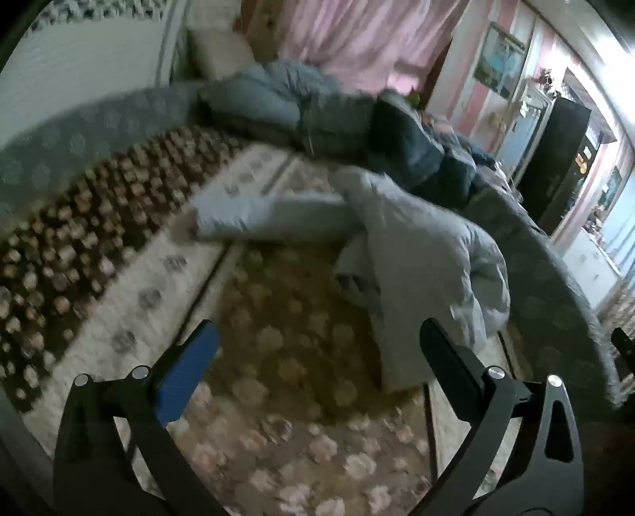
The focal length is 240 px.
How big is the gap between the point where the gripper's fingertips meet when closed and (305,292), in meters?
0.336

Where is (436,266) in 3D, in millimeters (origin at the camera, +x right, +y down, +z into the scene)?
(153, 16, 292)

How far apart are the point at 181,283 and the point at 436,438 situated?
527mm

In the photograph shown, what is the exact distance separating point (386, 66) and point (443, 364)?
211.4 centimetres

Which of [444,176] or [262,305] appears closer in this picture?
[262,305]

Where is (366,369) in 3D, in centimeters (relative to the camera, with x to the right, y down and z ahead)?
(8.0, 18.9, 36.7)

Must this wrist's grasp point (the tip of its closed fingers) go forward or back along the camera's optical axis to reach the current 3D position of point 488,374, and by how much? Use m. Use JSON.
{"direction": "back", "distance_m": 0.066}

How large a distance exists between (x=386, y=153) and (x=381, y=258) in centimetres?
76.8

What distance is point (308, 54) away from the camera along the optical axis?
1.409 metres

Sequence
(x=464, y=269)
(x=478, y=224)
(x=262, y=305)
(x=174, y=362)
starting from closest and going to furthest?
(x=174, y=362) → (x=464, y=269) → (x=262, y=305) → (x=478, y=224)

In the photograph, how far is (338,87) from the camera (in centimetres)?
104.5

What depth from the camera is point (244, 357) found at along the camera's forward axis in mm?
334

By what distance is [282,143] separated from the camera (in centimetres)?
102.1

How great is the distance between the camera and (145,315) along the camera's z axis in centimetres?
32.5

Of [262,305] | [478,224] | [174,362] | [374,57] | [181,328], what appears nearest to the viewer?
[174,362]

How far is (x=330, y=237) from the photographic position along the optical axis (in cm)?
57.1

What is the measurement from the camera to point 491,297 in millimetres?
344

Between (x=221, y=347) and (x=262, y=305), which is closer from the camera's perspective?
(x=221, y=347)

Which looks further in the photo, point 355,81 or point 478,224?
point 355,81

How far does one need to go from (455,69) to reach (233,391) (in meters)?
2.314

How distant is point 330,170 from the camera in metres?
0.945

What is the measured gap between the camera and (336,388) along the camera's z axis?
1.085 feet

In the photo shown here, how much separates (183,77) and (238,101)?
736 mm

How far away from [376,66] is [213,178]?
5.375ft

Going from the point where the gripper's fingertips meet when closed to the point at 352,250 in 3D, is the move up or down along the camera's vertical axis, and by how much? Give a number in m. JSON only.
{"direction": "up", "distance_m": 0.042}

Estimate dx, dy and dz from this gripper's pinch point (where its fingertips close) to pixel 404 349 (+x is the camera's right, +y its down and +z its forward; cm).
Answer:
(12.0, 9.7, 17.6)

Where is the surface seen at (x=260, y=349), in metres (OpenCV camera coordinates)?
(-0.089, 0.147, 0.352)
